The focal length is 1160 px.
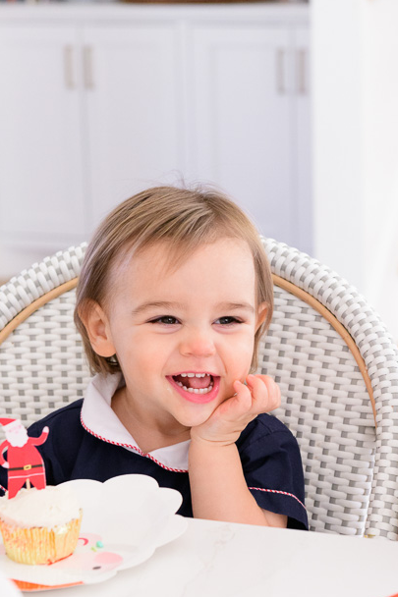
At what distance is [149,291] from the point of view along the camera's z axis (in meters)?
1.30

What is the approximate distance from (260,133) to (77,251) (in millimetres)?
2855

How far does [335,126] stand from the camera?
2721mm

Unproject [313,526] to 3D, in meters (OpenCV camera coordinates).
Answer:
(0.14, 0.27, 1.38)

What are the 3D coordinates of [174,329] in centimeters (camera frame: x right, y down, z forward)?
(-3, 3, 130)

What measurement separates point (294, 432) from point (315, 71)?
1468mm

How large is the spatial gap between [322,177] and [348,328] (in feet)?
4.68

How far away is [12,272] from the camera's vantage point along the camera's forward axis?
477 cm

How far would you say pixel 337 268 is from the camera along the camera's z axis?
2794 mm

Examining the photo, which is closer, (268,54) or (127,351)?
(127,351)

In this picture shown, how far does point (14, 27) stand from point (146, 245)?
335 cm

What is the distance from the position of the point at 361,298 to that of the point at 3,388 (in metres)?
0.46

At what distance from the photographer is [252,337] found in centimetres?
130

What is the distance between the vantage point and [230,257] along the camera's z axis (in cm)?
130

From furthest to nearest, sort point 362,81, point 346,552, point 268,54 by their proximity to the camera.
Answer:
point 268,54 > point 362,81 > point 346,552

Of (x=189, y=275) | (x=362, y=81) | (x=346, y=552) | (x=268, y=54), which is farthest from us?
(x=268, y=54)

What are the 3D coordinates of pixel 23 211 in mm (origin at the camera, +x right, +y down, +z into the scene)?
(-705, -348, 4663)

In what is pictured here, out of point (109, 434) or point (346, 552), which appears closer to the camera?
point (346, 552)

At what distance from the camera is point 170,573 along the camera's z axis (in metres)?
0.97

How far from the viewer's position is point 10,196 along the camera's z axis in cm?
466

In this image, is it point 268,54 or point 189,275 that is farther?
point 268,54

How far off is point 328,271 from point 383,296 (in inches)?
61.7

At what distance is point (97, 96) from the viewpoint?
444 centimetres
